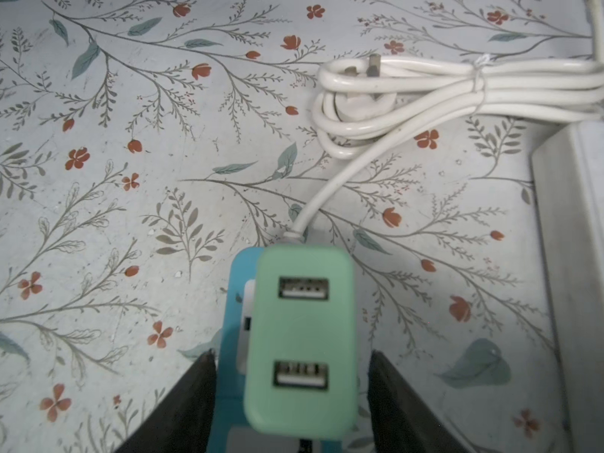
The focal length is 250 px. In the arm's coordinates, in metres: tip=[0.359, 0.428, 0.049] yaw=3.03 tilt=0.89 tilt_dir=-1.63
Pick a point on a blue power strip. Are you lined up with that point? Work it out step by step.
Blue power strip: at (234, 438)
Where the gripper would land if lowered vertically: (289, 365)
Offset right in the picture ≈ -0.020 m
Offset up in the picture ≈ -0.021 m
Picture right, in the arm's axes = (cos(yaw), sin(yaw)) = (cos(3.03), sin(3.03)) = (-0.994, 0.111)
Picture up, in the arm's axes = (-sin(yaw), cos(yaw)) = (-0.111, -0.994)
Move = offset right × picture right + offset up × picture up = -0.020 × (-0.994, 0.111) + (-0.021) × (-0.111, -0.994) = (0.022, 0.019) m
Goal = tip + move = (0.359, 0.428) + (0.022, 0.019) = (0.381, 0.447) m
Length of the move = √(0.022² + 0.019²) = 0.029 m
Lined up (within 0.02 m)? 0.029 ≥ 0.02, so no
